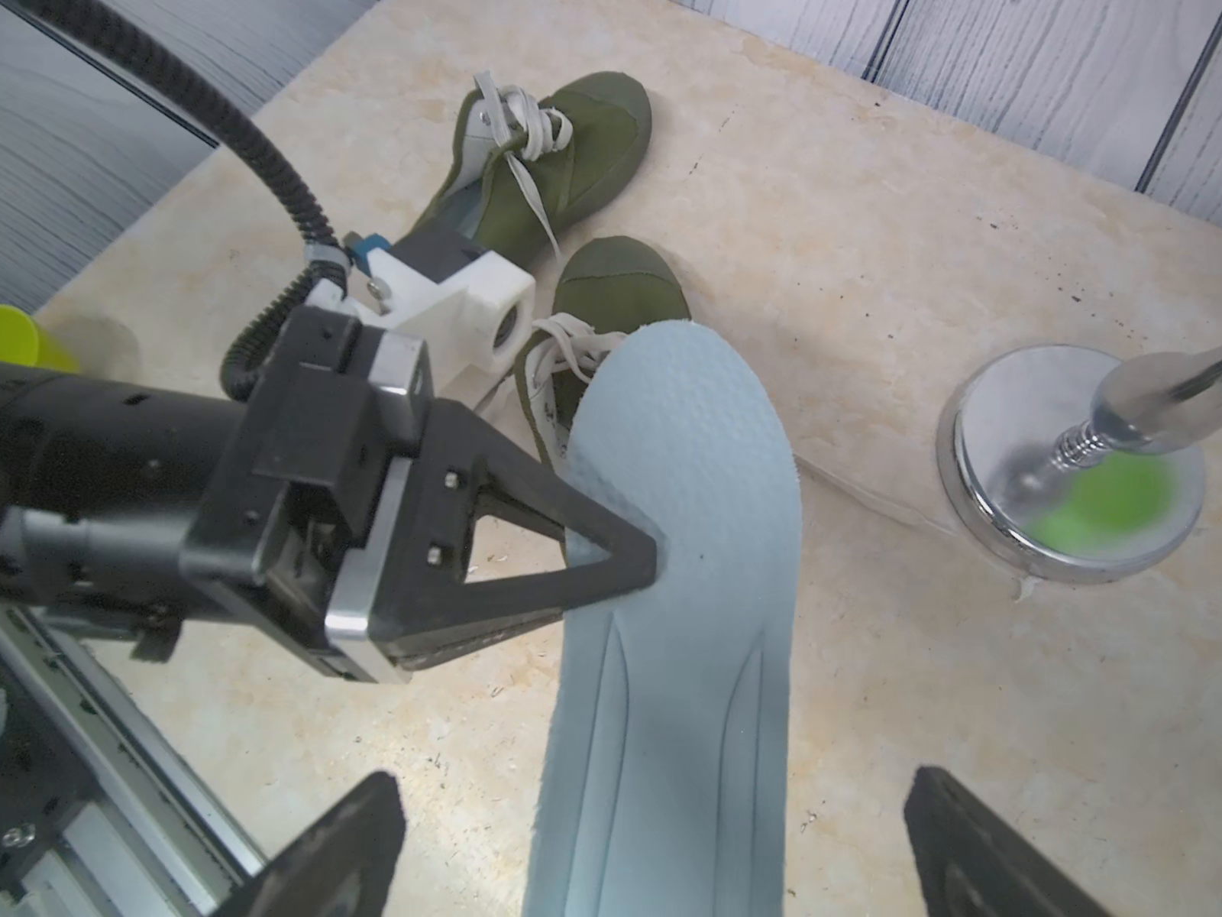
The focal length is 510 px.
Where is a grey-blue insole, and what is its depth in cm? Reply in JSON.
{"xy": [658, 826], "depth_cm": 13.3}
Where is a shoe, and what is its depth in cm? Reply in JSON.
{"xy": [617, 291], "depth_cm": 35.4}
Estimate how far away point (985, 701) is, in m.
0.296
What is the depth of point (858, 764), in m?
0.292
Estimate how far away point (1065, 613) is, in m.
0.307
